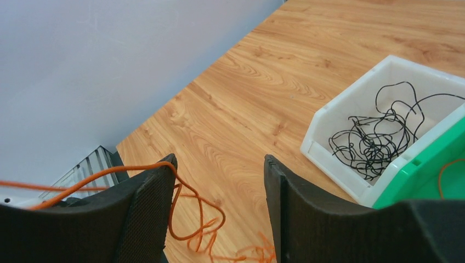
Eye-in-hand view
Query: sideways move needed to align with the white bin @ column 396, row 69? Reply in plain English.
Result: My estimate is 233 millimeters right.
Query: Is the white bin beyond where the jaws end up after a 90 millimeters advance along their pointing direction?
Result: Yes
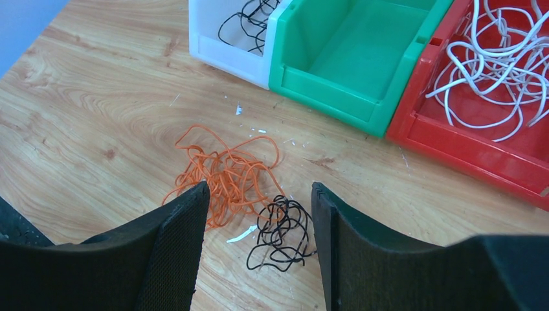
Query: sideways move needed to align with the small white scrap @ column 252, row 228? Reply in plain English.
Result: My estimate is 12 millimeters left.
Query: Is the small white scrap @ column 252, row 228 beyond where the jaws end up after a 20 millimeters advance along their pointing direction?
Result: Yes
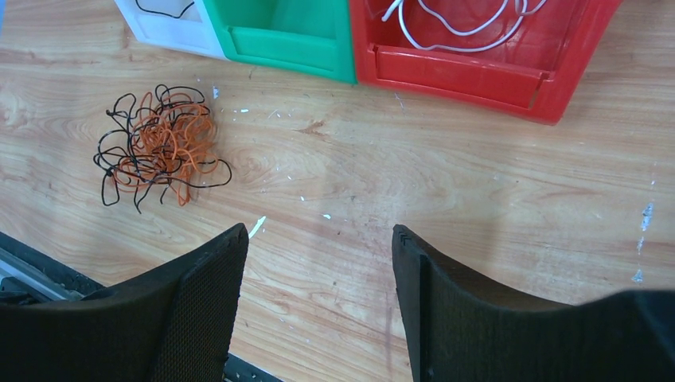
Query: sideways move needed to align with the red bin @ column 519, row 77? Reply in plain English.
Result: My estimate is 100 millimeters right.
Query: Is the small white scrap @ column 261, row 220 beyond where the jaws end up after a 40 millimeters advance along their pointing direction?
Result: Yes
